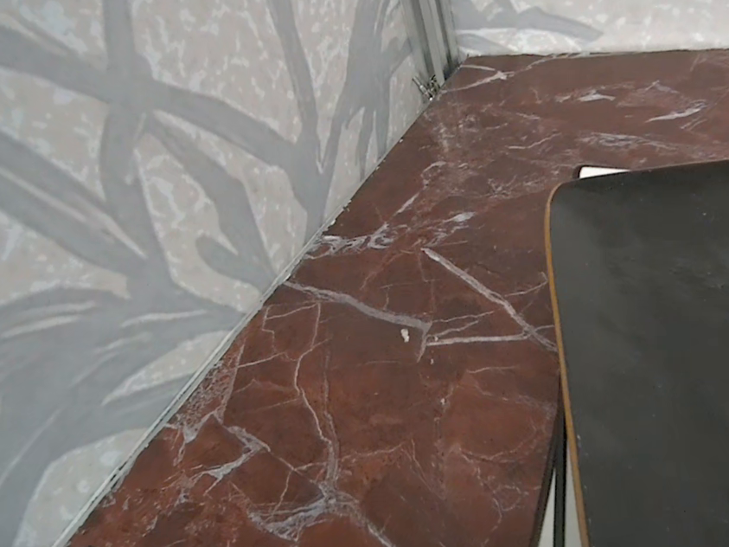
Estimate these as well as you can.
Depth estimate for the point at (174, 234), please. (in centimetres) 37.3 cm
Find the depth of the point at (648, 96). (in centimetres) 38.7 cm
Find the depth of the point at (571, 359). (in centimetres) 20.5 cm
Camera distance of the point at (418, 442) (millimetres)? 253 mm
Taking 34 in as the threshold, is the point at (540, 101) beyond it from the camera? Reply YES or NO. NO
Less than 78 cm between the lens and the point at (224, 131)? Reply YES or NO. YES
